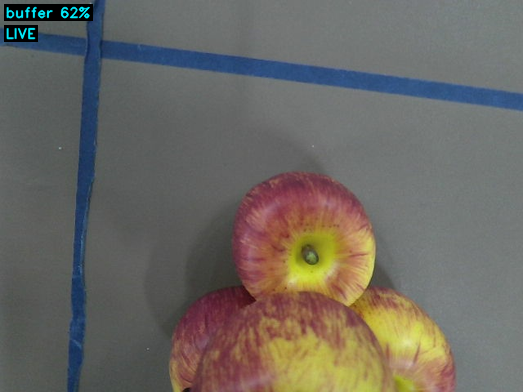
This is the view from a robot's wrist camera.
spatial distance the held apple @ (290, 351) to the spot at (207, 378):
3.0 centimeters
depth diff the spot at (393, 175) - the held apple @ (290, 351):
10.3 centimeters
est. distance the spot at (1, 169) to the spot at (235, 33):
15.8 centimeters
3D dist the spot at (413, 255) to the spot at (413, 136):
7.2 centimeters
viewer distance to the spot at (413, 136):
22.1 centimeters
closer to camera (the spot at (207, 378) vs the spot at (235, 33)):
the spot at (207, 378)
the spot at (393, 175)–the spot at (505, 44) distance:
9.6 centimeters
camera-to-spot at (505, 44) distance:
21.4 centimeters
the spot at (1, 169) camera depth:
22.2 centimeters
